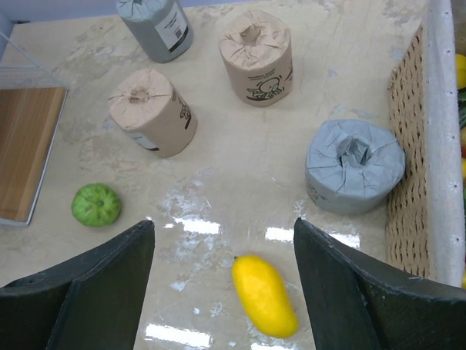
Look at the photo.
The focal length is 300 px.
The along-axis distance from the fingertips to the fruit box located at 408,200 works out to 0.138 m.
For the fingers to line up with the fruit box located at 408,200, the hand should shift 0.220 m right.
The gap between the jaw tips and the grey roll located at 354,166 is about 0.258 m.
